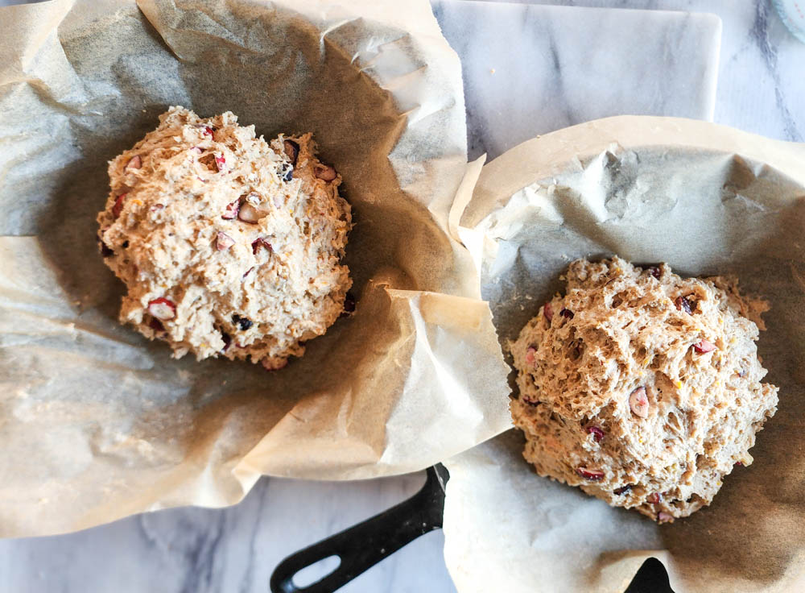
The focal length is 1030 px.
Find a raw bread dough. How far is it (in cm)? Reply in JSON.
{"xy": [643, 385], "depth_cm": 62.3}
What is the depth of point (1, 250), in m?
0.631
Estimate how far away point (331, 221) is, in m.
0.648
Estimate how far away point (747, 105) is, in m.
0.726
